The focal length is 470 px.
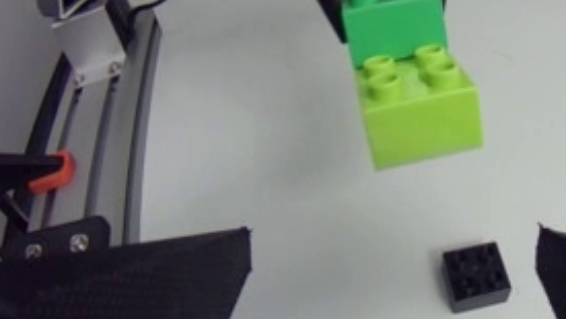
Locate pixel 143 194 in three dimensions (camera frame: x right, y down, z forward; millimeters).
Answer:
(-109, 28, 352)

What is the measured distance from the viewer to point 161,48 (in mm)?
483

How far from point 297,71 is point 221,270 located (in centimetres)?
32.3

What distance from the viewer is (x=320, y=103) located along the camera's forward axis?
37.1 centimetres

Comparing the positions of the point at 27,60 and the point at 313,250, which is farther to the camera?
the point at 27,60

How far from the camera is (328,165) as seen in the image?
0.33 metres

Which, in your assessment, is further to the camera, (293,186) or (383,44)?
(293,186)

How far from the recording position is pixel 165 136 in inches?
15.27

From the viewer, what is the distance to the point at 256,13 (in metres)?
0.49

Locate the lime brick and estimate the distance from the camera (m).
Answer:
(418,103), 0.119 m

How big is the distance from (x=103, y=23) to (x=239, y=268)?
13.37 inches

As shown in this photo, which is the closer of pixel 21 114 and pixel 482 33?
pixel 482 33

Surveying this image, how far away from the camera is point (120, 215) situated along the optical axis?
30.6 centimetres

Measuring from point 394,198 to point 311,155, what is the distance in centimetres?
7.1

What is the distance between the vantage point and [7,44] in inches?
64.43

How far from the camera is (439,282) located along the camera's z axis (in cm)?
25.2

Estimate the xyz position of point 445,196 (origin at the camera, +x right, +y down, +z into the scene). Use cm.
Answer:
(10.3, 2.5, 28.8)

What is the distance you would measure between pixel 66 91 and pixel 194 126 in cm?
13.4
